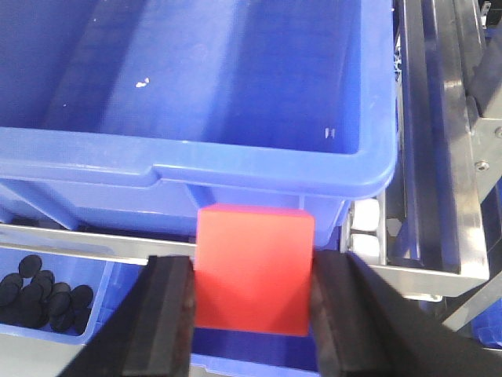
the depth at the red block, in centimetres?
10.8 centimetres
Does the red block have a width larger than 5.8 centimetres?
nope
